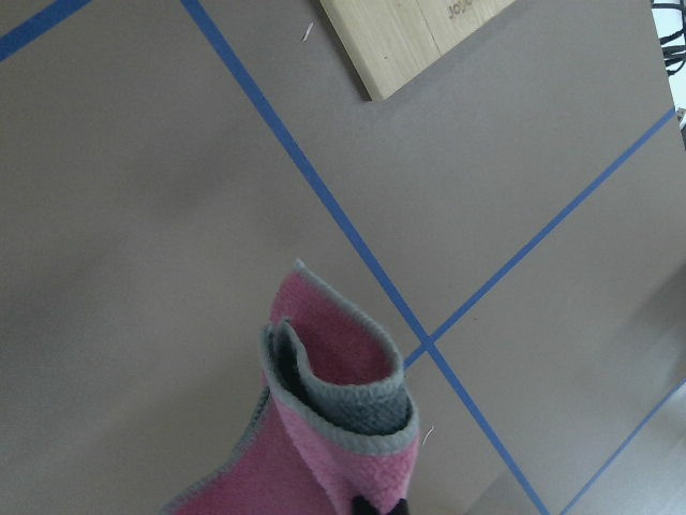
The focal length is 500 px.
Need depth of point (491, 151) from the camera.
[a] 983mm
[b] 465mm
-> [b] 465mm
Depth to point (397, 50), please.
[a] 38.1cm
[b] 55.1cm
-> [a] 38.1cm
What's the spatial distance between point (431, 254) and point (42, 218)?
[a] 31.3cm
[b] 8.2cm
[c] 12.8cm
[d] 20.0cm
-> [a] 31.3cm
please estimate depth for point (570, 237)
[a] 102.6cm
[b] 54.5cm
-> [b] 54.5cm
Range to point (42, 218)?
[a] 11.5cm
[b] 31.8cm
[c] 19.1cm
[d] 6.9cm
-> [b] 31.8cm
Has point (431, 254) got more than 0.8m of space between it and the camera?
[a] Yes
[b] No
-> [b] No
